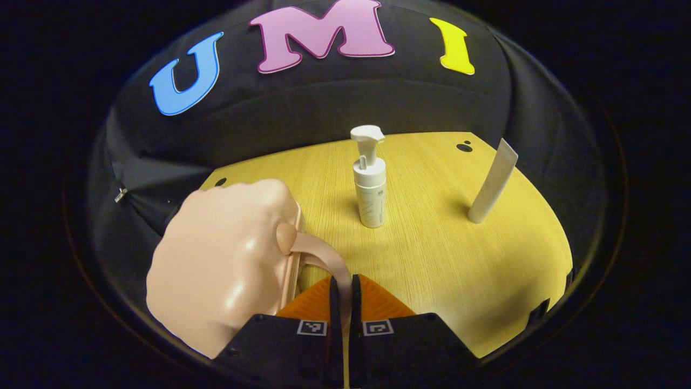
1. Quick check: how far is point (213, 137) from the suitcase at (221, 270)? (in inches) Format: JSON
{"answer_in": 22.5}
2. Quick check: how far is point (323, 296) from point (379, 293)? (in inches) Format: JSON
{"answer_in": 1.6}
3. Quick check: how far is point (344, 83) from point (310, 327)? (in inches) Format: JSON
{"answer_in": 20.5}
